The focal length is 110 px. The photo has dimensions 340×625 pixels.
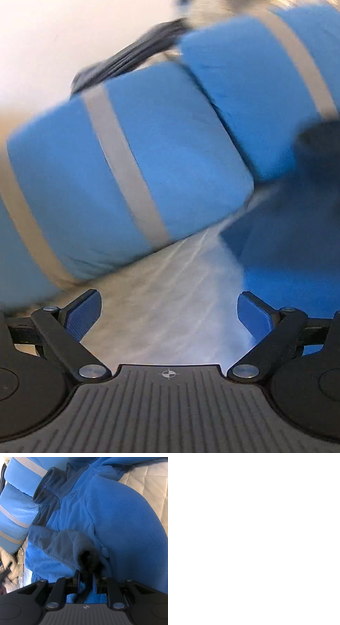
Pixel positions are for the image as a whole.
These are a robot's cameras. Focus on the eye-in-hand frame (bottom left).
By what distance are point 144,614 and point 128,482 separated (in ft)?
0.754

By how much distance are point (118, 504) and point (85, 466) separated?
0.250 meters

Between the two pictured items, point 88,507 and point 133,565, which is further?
point 88,507

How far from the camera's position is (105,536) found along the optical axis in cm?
15.7

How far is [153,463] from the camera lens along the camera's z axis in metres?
0.149

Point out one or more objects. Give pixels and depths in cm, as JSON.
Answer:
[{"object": "blue fleece jacket", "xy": [116, 516], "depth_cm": 14.7}]

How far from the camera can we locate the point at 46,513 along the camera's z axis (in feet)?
1.603

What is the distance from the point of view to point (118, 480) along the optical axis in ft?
0.721

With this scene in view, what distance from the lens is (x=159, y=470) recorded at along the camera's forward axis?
140 millimetres

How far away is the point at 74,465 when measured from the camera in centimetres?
33.3

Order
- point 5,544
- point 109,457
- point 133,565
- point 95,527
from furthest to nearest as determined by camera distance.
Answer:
point 5,544 → point 109,457 → point 95,527 → point 133,565

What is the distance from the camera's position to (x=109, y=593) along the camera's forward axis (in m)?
0.068

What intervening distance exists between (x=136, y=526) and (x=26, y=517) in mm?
690

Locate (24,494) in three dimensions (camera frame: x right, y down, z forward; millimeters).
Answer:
(-355, -277, 558)

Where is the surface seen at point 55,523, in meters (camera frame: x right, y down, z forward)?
(-0.104, -0.065, 0.392)

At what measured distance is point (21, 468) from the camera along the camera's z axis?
41.8 centimetres

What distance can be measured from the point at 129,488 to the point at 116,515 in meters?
0.047

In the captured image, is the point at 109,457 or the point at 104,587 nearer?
the point at 104,587
